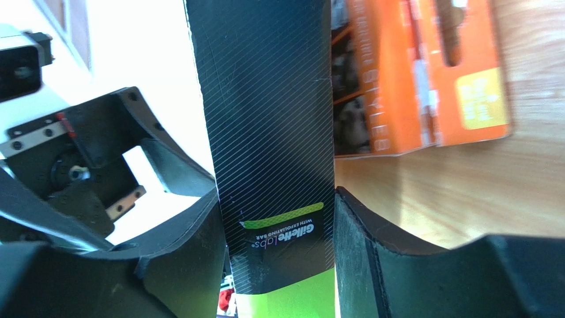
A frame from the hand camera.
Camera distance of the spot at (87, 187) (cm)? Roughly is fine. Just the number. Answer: 22
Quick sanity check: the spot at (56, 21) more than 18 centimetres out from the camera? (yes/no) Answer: Yes
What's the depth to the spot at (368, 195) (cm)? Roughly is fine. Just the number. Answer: 20
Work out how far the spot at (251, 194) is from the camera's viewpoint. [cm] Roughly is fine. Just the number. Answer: 11
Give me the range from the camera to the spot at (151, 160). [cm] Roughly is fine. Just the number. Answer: 25
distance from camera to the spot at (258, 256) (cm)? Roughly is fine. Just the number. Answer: 10
